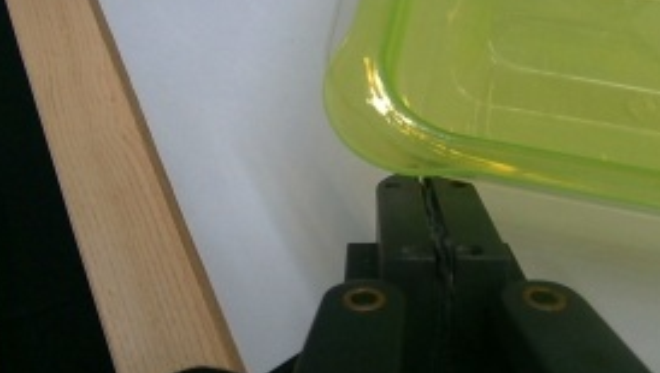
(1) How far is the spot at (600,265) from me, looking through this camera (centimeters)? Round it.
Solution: About 11 centimeters
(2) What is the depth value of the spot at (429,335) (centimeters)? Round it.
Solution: About 8 centimeters
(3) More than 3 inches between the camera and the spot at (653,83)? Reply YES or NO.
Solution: YES
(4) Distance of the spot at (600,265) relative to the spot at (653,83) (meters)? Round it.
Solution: About 0.07 meters
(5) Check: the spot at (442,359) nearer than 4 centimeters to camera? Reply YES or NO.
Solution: NO
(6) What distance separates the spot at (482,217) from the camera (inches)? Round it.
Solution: About 3 inches
